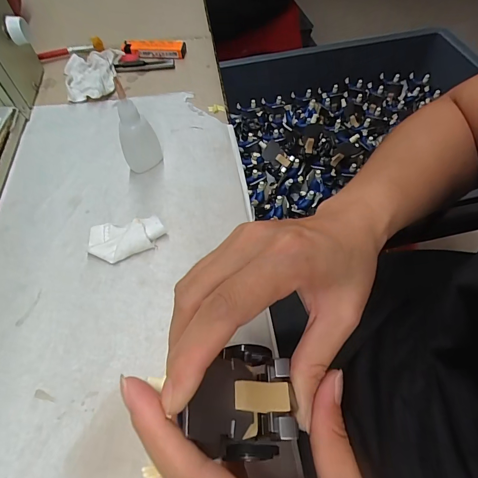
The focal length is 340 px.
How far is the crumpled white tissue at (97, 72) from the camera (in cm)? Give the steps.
Opposite edges: (64, 73), (116, 73)
Real size ≈ 6.2 cm
Size in the image = 116 - 64 = 52 px
Distance = focal length · real size / size in the image = 340 · 6.2 / 52 = 40.5 cm
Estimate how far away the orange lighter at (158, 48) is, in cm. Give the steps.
Opposite edges: (121, 49), (186, 49)
Real size ≈ 8.2 cm
Size in the image = 186 - 121 = 65 px
Distance = focal length · real size / size in the image = 340 · 8.2 / 65 = 42.9 cm
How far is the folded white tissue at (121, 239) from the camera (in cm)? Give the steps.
Opposite edges: (87, 246), (166, 232)
Real size ≈ 6.5 cm
Size in the image = √((166 - 87)² + (246 - 232)²) = 80 px
Distance = focal length · real size / size in the image = 340 · 6.5 / 80 = 27.6 cm
